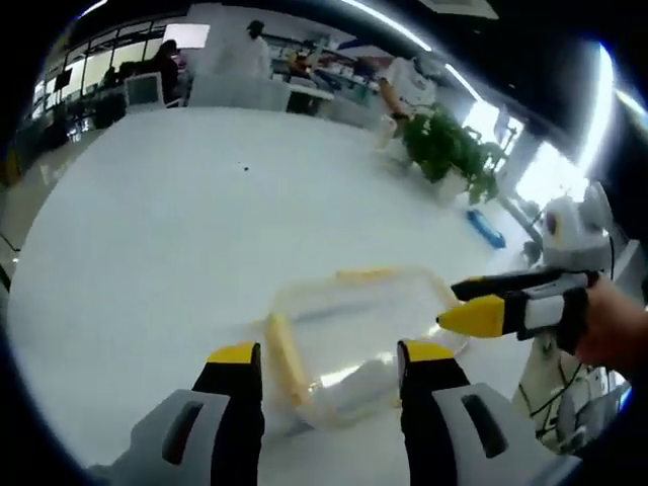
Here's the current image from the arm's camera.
### How far does the spot at (386,411) lie from the point of view of this shot (cm)?
15.3 cm

### From the camera's point of view, which is nearer: the spot at (248,136) or the spot at (199,200)?
The spot at (199,200)

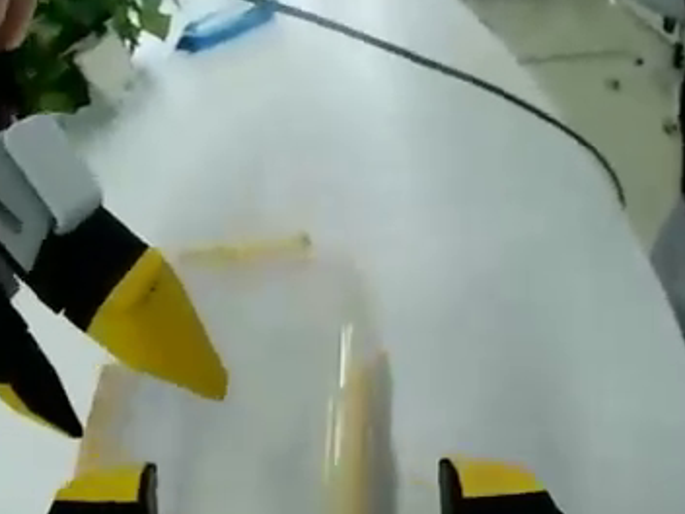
### How far does the spot at (553,328) lie from the point of view of this shot (cm)?
19.6 cm

### From the camera's point of view, which is nearer: the spot at (133,106) or the spot at (481,125)?
The spot at (481,125)

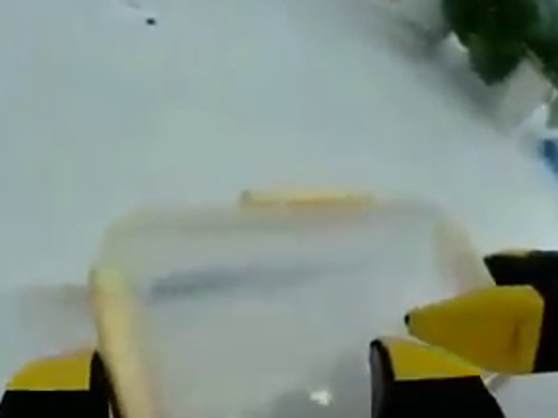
### How far does the spot at (179,105) lie from the point of view of this shot (cm)?
27.7 cm

### From the camera's point of view, which is nearer: the spot at (512,294) or the spot at (244,57)?
The spot at (512,294)

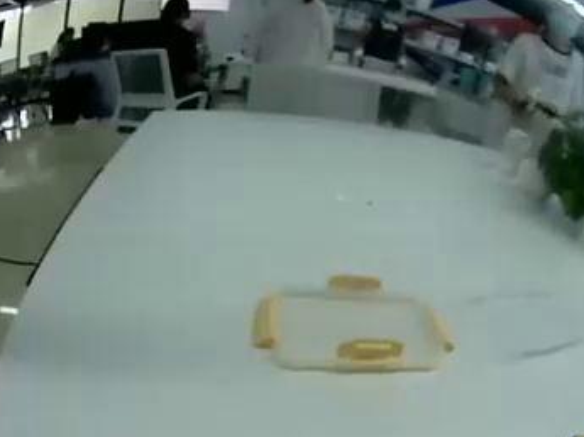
### How far does the spot at (200,129) lie from the point of view of this shot (cm)?
90.9 cm

### From the camera's point of view, which is nearer: the spot at (361,358) or the spot at (97,104)?
The spot at (361,358)

